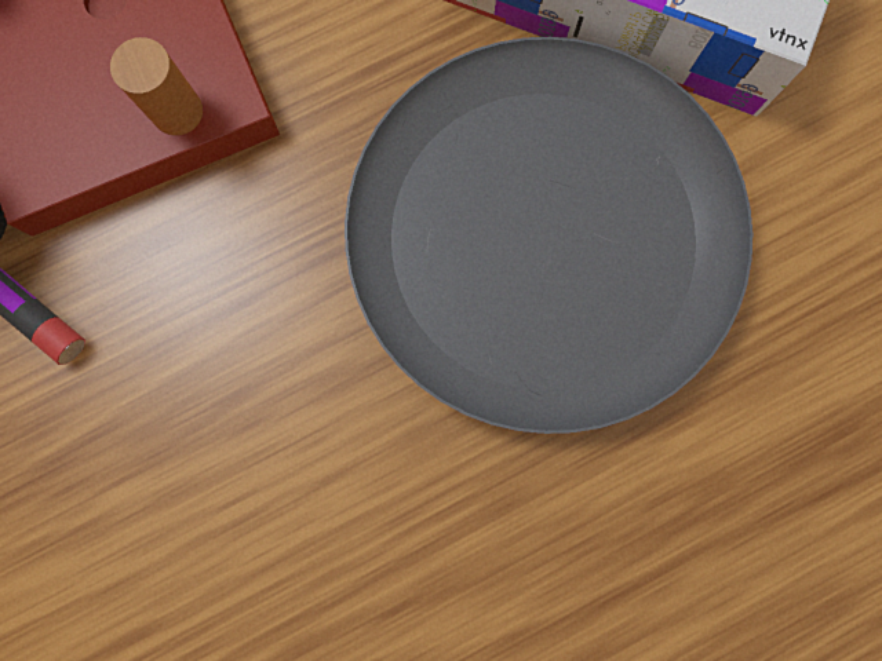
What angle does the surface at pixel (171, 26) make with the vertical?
90°

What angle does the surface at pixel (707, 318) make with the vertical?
50°

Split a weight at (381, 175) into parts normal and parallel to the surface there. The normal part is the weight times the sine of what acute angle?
52°

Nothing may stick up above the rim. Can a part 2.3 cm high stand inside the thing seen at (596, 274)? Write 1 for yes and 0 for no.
0

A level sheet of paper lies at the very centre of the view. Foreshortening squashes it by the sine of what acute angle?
82°

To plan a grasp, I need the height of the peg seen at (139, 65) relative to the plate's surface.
4.0 cm

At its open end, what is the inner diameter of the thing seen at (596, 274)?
16.1 cm

